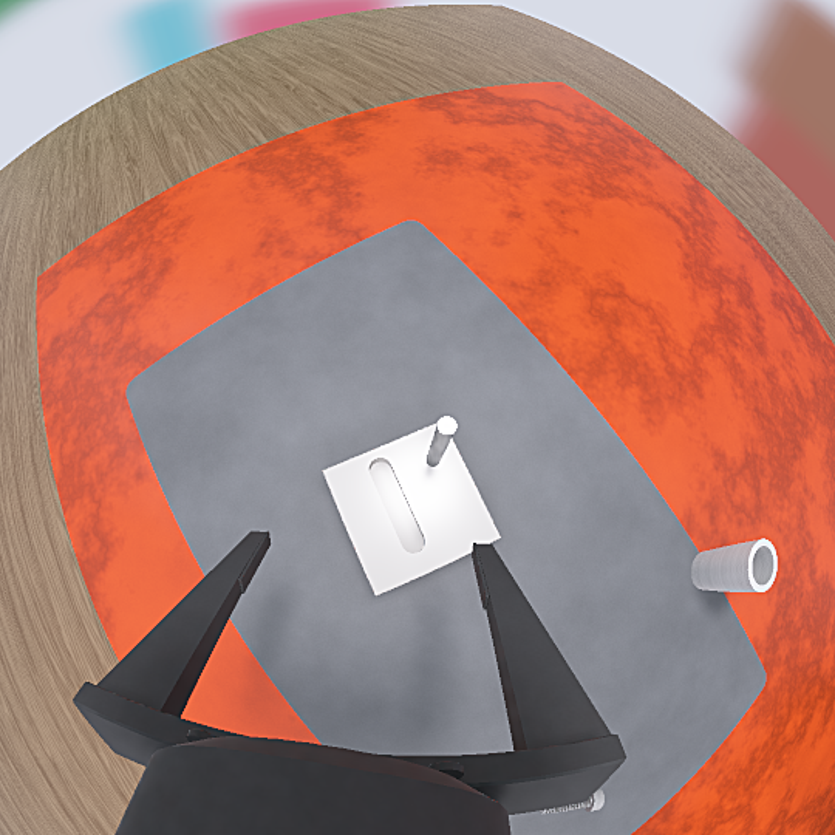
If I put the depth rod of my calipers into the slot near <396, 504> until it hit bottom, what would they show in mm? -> 9 millimetres
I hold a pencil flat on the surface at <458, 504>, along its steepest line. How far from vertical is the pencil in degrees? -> 90°
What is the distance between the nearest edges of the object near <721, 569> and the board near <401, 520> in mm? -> 139 millimetres
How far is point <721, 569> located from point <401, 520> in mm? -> 192 millimetres
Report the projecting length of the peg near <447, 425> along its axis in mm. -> 55 millimetres
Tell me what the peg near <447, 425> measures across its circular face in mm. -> 8 millimetres
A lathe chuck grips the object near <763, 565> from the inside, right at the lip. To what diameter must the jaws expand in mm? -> 23 millimetres
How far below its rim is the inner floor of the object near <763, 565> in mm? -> 50 millimetres
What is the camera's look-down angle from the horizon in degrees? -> 70°
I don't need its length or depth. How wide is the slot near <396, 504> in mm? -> 12 millimetres
